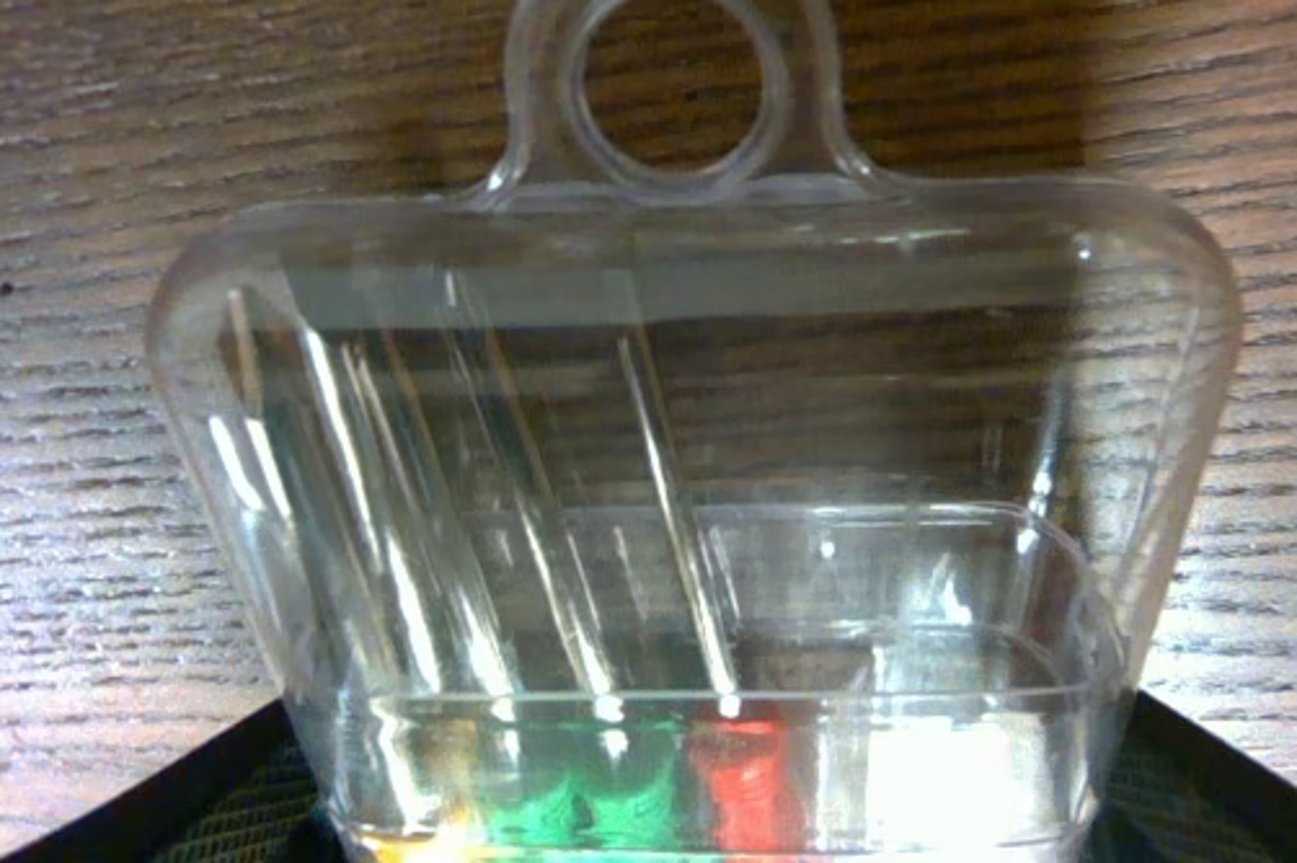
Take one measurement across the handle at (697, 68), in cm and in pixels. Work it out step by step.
Physical size ≈ 2.5 cm
Edges: (505, 68), (838, 68)
Size in the image = 838 - 505 = 333 px
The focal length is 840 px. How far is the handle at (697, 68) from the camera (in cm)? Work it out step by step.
Distance from the camera = focal length * physical size / size in the image = 840 * 2.5 / 333 = 6.3 cm
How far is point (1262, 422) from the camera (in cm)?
7.9
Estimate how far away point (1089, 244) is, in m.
0.07
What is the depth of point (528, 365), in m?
0.07
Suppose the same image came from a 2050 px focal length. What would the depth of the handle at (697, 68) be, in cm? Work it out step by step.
Distance from the camera = focal length * physical size / size in the image = 2050 * 2.5 / 333 = 15.4 cm
